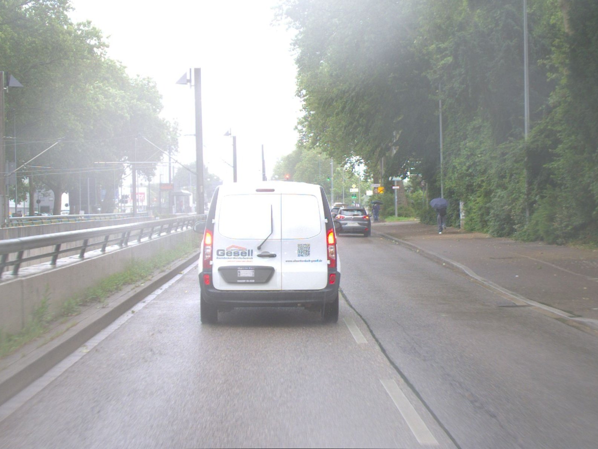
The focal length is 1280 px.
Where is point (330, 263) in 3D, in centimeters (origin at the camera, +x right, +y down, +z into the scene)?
(36, 46, 1503)

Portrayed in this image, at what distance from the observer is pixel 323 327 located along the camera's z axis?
49.9 feet

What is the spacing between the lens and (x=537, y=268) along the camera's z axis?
28.2 meters

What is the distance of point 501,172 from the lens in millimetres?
55221

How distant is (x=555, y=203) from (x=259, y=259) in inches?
1068

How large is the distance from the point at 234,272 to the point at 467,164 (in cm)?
4707

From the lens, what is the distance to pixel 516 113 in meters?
50.7

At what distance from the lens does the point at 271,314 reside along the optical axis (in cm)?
1498

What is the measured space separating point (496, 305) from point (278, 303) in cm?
584

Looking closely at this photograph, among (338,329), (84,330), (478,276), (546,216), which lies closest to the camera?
(84,330)

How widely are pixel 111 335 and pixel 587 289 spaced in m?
10.3

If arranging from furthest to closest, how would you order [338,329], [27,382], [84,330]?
[338,329] → [84,330] → [27,382]

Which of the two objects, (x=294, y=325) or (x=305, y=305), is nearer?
(x=305, y=305)

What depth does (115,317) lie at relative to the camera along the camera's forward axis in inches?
618

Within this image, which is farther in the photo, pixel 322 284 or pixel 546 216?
pixel 546 216

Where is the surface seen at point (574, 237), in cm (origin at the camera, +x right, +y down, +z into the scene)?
(844, 39, 3937)

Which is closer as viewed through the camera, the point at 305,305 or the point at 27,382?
the point at 27,382

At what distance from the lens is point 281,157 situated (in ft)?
49.5

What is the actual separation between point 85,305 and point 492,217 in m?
42.0

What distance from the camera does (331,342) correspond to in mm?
14277

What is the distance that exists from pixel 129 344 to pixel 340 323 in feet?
8.16

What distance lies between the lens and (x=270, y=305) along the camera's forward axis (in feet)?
49.1

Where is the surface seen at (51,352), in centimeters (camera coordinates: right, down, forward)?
(-229, 117, 1179)
